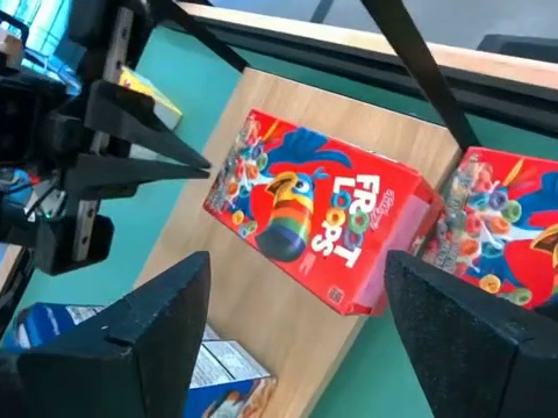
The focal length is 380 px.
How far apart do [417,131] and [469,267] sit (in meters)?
0.079

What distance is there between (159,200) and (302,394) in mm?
283

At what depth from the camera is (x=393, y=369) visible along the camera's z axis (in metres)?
0.228

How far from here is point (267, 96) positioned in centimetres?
29.6

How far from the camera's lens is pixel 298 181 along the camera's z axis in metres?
0.204

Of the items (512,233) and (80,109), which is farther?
(80,109)

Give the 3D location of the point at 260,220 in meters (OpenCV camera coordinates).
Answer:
(-0.010, 0.006, 0.213)

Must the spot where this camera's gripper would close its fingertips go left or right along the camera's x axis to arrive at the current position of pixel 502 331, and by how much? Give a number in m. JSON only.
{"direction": "right", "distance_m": 0.029}

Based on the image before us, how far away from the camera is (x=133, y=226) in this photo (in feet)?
1.474

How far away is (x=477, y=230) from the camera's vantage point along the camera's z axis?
7.31 inches

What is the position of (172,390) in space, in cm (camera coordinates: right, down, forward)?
(-2.2, 3.7, 7.7)

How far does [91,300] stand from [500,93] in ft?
1.558

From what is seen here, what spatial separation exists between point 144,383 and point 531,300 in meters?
0.166

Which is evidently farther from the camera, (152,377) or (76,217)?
(76,217)

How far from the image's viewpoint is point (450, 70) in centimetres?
23.9

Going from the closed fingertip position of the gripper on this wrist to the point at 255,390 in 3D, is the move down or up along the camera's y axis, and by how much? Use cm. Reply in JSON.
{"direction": "down", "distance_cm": 8.7}

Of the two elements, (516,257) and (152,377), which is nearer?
(152,377)

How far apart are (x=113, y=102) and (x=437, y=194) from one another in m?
0.188

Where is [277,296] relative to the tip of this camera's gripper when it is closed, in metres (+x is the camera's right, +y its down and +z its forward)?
(-0.010, 0.039, 0.137)

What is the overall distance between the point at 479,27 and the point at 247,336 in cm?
121.5

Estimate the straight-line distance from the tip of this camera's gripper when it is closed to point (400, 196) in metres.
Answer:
0.079

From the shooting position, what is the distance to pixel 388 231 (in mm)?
169

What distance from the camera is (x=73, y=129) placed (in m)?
0.223

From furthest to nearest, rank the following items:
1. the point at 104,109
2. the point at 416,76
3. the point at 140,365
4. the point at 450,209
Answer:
the point at 104,109 > the point at 450,209 > the point at 416,76 > the point at 140,365

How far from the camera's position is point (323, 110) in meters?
0.259

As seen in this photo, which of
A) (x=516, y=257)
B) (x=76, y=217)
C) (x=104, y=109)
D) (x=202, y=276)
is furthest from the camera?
(x=76, y=217)

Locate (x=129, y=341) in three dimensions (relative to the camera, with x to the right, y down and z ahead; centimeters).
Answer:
(-2.4, 2.1, 6.0)
